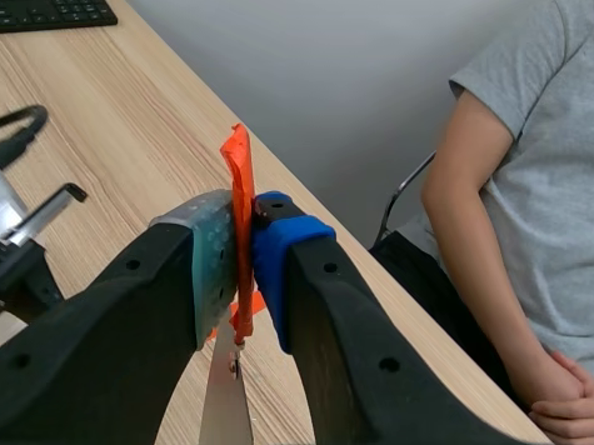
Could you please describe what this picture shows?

A gripper with black fingers and teal and blue tips holds a thin orange item above a light wooden table, with a person in a grey T-shirt sitting beside it.

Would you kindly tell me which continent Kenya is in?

Kenya is in Africa.

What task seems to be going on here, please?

Gripping a thin orange item

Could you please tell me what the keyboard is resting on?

The wooden table

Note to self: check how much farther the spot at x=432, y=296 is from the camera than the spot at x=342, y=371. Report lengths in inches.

Something like 27.8 inches.

